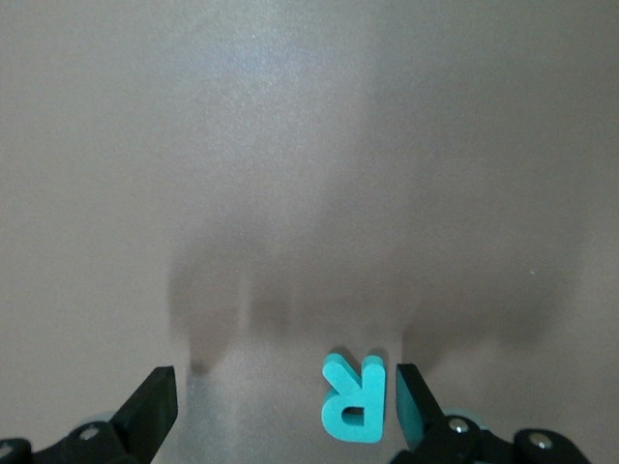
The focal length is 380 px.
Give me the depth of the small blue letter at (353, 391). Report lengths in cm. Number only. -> 15
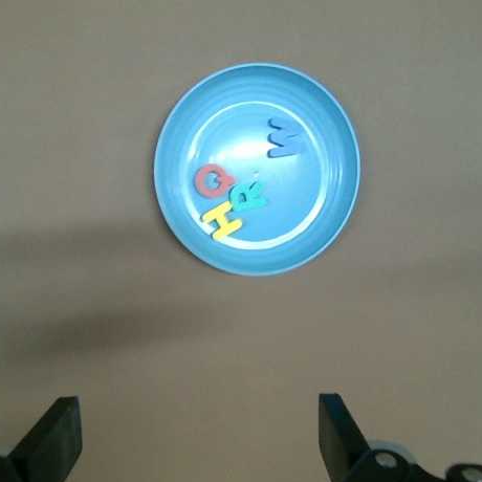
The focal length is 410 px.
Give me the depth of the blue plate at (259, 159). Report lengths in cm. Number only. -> 40
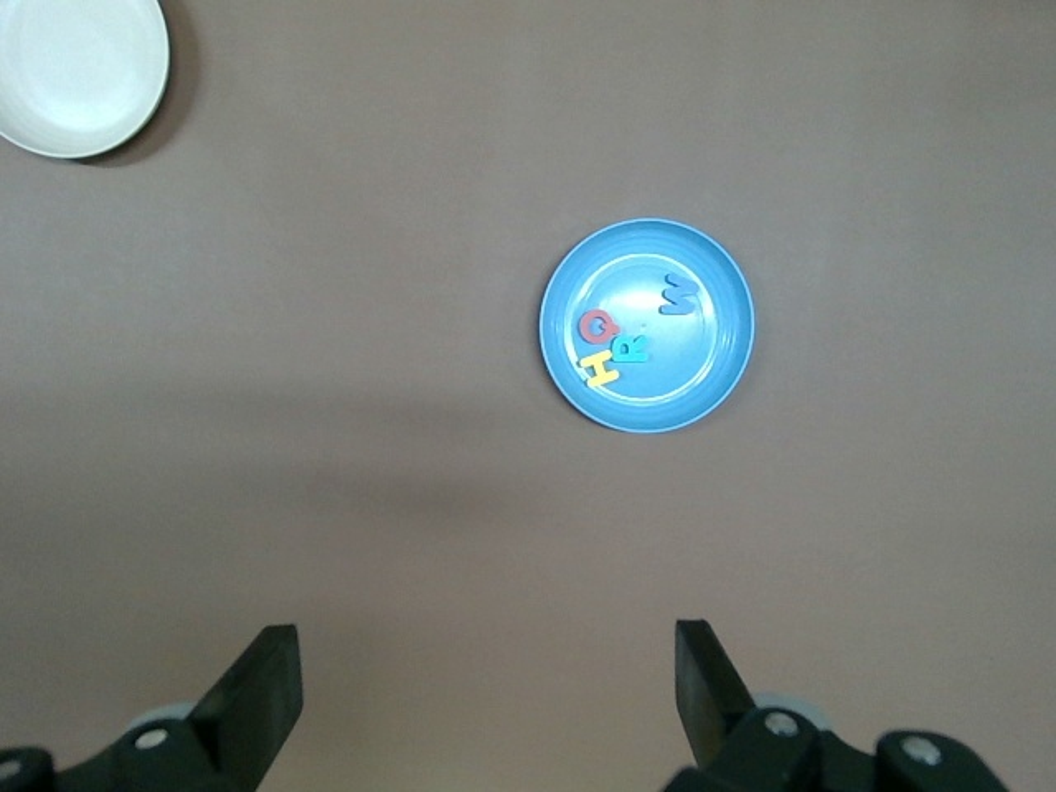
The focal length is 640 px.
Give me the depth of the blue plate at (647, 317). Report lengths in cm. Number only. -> 61
